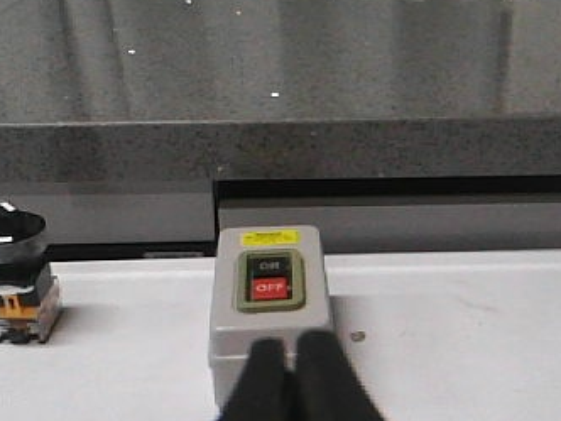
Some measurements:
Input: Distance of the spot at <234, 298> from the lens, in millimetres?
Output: About 401 mm.
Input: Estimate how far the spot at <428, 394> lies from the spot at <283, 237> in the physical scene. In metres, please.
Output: Roughly 0.111 m.
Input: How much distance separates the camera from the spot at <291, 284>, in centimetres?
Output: About 40.9 cm.
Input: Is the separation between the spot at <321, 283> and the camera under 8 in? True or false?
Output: false
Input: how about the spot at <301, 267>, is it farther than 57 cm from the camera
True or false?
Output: false
